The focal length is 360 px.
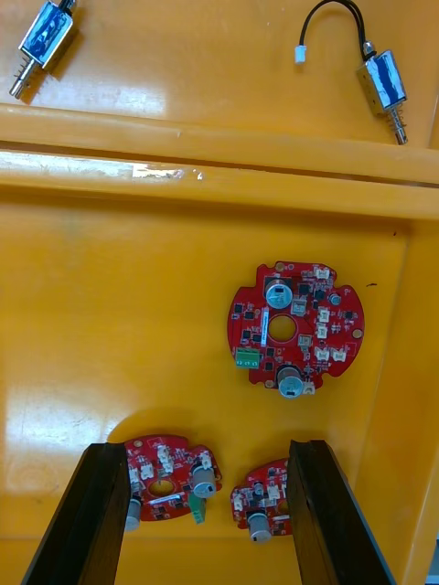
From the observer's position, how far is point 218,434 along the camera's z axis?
0.884 feet

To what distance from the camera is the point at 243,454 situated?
0.902ft

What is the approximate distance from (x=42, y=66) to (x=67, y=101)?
21 millimetres

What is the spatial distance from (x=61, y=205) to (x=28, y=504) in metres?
0.231

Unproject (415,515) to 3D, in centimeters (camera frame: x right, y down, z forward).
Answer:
(12.9, 14.6, 22.3)

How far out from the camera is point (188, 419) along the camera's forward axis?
0.265 m

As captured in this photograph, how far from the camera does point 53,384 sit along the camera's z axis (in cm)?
25.2

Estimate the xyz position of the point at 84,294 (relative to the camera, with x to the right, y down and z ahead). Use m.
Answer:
(-0.084, 0.007, 0.238)

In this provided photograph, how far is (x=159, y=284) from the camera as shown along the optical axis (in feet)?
0.785

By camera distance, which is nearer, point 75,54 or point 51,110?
point 51,110

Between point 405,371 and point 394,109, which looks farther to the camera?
point 405,371

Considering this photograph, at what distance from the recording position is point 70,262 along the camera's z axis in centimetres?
23.2

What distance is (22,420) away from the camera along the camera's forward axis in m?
0.258

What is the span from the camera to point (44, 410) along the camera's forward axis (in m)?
0.257

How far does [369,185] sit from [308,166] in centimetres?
3.1

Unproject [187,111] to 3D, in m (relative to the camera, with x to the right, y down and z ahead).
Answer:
(-0.014, -0.103, 0.215)

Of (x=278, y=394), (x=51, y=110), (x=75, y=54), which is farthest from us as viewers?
(x=278, y=394)

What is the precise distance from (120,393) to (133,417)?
22 millimetres

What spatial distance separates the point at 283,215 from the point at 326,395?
13.8cm

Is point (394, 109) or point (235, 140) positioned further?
point (394, 109)

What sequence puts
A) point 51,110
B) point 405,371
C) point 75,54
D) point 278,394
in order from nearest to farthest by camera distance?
point 51,110
point 75,54
point 405,371
point 278,394

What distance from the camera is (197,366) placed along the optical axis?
0.255m

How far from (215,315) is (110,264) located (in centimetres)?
7.8
